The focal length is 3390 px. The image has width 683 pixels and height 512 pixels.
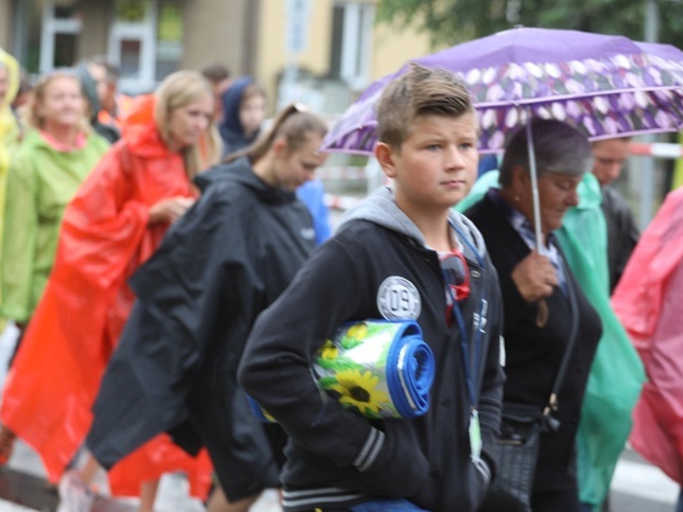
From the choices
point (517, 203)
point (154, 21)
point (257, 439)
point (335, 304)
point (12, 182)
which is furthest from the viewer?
point (154, 21)

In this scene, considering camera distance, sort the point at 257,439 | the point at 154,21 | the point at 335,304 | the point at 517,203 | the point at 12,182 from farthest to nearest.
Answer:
the point at 154,21, the point at 12,182, the point at 257,439, the point at 517,203, the point at 335,304

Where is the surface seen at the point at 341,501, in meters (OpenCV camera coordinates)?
(0.00, 0.54, 7.40)

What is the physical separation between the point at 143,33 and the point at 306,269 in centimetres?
6188

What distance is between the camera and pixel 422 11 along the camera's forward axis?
37801 millimetres

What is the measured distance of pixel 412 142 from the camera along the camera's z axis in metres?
7.44

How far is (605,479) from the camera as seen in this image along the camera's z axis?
11.7 meters

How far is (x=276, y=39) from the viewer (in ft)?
214

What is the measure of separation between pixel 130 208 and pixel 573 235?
138 inches

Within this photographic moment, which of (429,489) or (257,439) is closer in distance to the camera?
(429,489)

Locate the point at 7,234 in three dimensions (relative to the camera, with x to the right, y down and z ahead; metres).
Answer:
(-1.77, -0.12, 17.95)

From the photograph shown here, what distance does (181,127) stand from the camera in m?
14.2

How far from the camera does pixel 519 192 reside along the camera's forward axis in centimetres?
1000

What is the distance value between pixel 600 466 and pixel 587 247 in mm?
754

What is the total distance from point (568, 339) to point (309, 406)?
2839 mm

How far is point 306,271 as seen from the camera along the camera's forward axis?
7.31 meters

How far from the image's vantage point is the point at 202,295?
12464 millimetres

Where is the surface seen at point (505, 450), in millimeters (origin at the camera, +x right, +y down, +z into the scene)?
(452, 536, 9356)

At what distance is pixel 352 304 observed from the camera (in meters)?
7.29

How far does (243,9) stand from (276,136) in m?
53.4

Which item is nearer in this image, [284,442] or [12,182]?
[284,442]

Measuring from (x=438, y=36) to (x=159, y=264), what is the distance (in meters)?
24.9

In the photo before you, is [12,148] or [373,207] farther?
[12,148]
